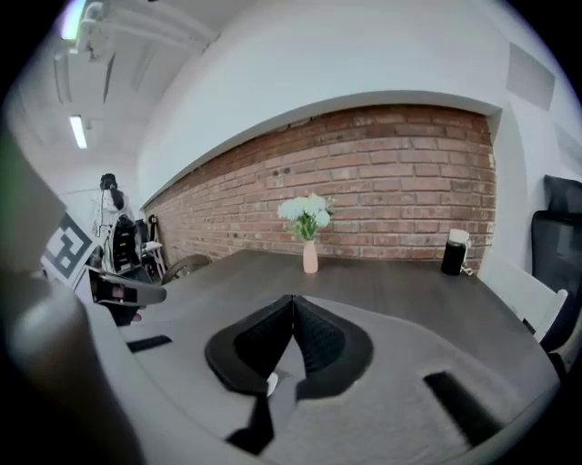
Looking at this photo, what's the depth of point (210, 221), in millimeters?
1049
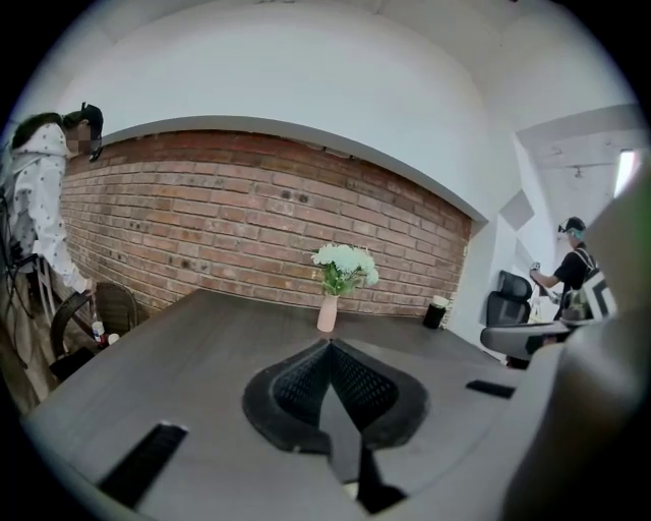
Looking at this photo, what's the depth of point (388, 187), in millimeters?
642
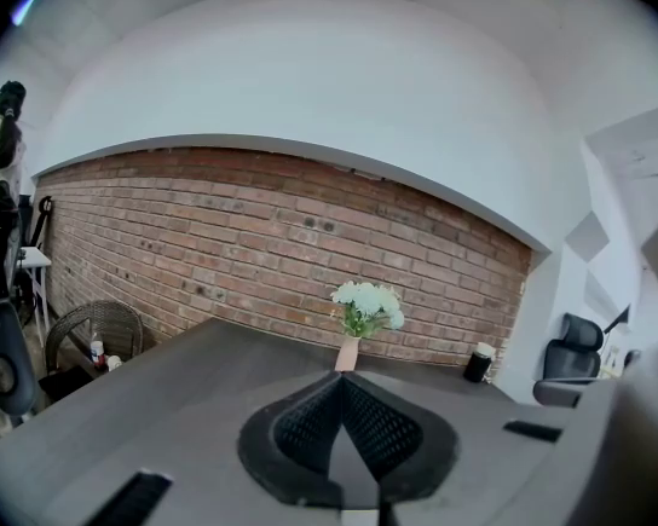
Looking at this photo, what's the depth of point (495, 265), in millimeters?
658
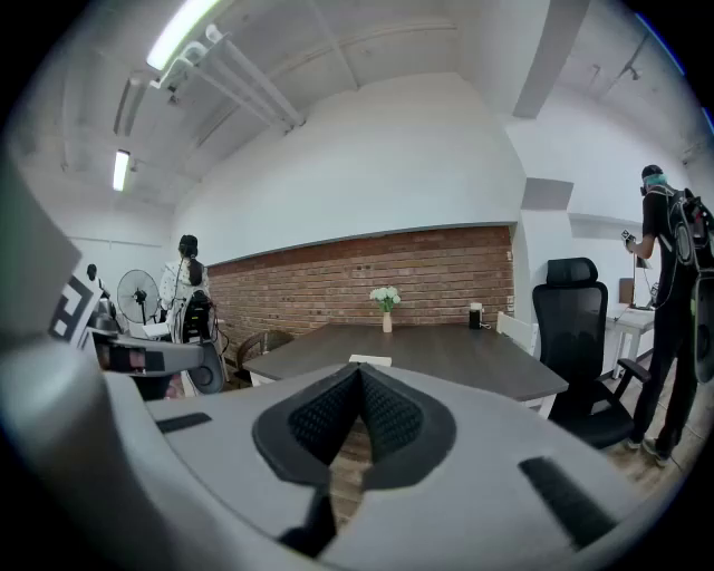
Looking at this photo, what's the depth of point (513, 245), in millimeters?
905
